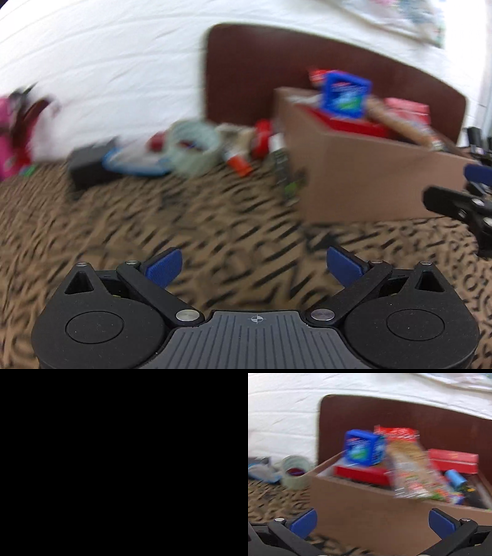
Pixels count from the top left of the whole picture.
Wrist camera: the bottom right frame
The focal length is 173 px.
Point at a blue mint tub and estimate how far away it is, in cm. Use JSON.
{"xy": [363, 450], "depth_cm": 28.1}
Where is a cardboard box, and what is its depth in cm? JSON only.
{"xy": [369, 508], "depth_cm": 22.8}
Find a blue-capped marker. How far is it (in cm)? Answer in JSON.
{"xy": [455, 479], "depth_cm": 28.0}
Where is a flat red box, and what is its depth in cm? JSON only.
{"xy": [362, 474], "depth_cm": 27.7}
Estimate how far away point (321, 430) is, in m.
0.491
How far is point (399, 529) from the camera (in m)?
0.228
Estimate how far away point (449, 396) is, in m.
0.422
